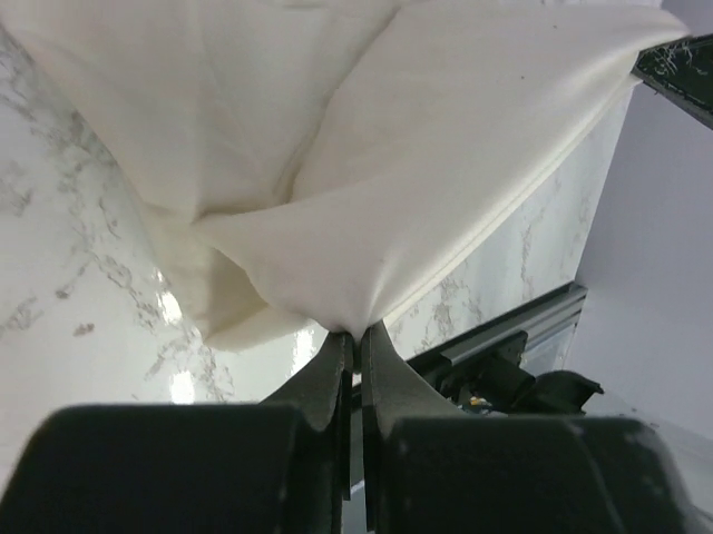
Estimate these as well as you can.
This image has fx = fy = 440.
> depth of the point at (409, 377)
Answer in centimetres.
About 9.0 centimetres from the camera.
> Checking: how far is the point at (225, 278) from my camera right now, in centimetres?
Its depth is about 28.4 centimetres.
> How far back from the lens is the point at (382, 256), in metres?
It's about 0.140 metres away.
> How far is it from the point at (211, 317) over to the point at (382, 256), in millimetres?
Straight line: 192 millimetres.
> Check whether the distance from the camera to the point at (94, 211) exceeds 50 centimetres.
no
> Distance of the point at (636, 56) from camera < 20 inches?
yes
